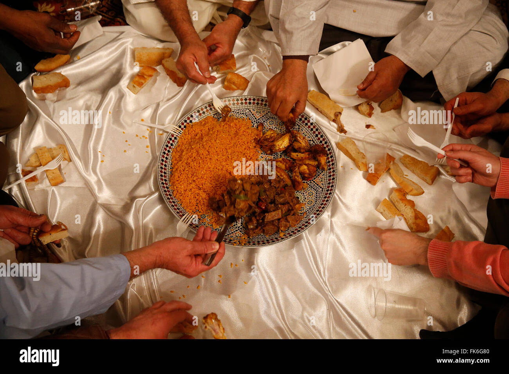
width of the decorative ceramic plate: 15.7 inches
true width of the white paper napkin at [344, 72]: 6.8 inches
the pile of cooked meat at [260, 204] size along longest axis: 7.8 inches
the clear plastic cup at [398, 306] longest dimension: 4.3 inches
